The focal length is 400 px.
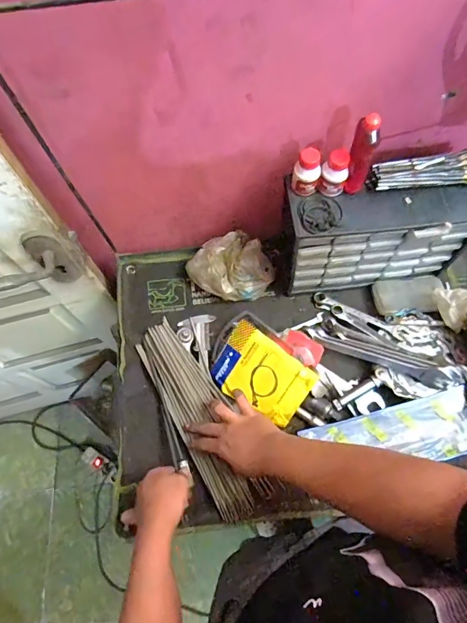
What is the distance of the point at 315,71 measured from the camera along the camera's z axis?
52.9cm

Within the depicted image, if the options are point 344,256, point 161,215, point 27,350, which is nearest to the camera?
point 344,256

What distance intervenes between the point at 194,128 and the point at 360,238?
0.301m

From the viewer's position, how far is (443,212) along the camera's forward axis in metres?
0.599

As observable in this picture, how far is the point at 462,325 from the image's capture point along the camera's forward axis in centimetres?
68.2

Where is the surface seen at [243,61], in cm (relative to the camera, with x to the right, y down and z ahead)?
(1.3, -30.6, 49.1)

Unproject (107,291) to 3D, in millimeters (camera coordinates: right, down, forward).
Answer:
(-265, -42, 843)

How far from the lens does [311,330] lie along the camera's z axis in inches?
28.49

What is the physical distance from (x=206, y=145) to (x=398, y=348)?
466mm

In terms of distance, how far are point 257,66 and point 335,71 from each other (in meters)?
0.110

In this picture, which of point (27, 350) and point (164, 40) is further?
point (27, 350)

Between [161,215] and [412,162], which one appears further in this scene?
[161,215]

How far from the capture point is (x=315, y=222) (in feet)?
1.958

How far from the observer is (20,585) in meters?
1.250

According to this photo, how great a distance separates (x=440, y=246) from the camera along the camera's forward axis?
65.9 cm

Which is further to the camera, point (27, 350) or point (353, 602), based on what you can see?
point (27, 350)

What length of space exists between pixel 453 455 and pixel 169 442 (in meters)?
0.461

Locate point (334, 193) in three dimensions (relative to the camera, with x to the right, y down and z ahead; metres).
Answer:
(0.153, -0.180, 0.609)

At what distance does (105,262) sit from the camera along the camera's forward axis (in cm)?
81.2

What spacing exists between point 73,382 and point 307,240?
3.394 ft

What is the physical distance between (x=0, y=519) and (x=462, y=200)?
156.7 cm

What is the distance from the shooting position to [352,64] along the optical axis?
1.724 ft

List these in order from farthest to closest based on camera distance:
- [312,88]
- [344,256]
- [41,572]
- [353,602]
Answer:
[41,572] → [344,256] → [312,88] → [353,602]
